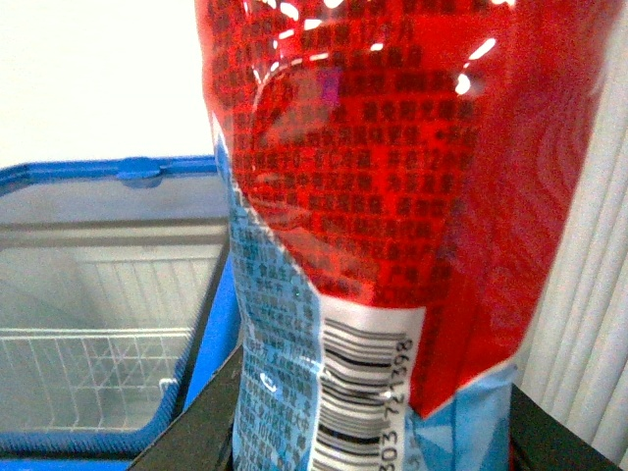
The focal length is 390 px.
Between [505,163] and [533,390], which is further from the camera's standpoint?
[533,390]

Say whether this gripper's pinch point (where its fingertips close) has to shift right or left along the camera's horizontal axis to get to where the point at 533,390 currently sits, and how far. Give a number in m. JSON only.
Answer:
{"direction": "right", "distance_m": 0.350}

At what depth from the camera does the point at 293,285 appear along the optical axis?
0.206ft

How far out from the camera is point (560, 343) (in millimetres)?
558

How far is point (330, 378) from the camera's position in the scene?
60 millimetres

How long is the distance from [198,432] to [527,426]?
56 mm

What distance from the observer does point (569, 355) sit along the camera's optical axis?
0.54 metres

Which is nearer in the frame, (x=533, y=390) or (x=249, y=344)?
(x=249, y=344)

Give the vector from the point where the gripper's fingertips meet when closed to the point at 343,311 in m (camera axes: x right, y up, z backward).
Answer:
(-0.003, 0.012, 0.041)

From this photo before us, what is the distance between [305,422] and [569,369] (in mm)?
619

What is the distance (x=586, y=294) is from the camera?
0.50 m

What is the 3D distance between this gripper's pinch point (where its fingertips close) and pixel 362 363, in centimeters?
4.2

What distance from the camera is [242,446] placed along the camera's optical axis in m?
0.07

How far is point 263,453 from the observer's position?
0.06 meters

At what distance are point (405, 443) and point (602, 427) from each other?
58.4 cm

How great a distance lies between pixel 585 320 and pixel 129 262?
71.4 centimetres

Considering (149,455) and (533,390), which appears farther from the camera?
(533,390)

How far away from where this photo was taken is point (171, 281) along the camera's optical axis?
2.223 ft

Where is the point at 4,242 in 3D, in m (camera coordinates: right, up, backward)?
(-0.573, -0.005, -0.715)

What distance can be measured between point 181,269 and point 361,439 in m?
0.67

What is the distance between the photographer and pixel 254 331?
6.9 cm

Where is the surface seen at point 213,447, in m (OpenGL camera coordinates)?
(-0.016, -0.033, -0.061)

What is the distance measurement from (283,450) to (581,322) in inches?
22.79

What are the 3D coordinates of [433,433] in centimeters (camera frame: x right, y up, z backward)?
(1.9, -3.0, -6.1)
